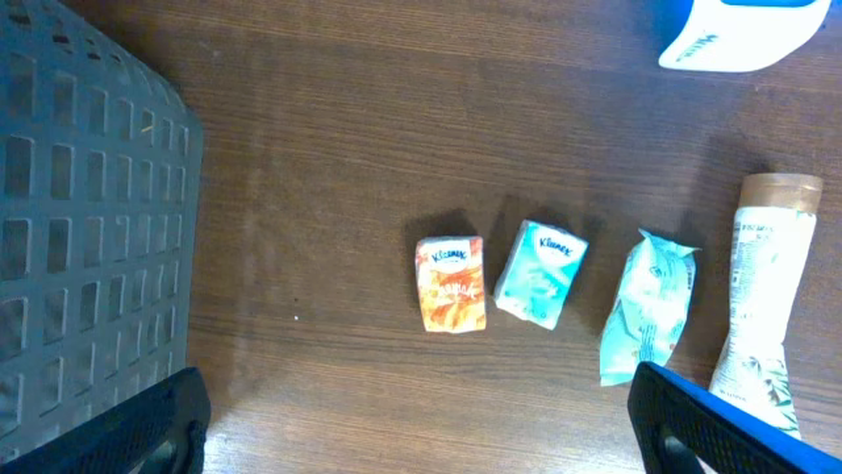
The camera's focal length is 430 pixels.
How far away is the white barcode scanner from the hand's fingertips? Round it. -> 35cm
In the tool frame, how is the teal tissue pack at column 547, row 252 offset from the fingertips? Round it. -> Right: 10cm, then down: 9cm, then forward: 23cm
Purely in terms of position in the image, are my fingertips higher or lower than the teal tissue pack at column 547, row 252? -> Lower
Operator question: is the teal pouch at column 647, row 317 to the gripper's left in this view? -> No
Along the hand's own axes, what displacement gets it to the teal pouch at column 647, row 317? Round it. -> Right: 17cm, then down: 13cm, then forward: 19cm
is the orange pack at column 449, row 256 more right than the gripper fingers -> Yes
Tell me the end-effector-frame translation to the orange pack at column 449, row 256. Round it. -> Right: 2cm, then down: 9cm, then forward: 23cm
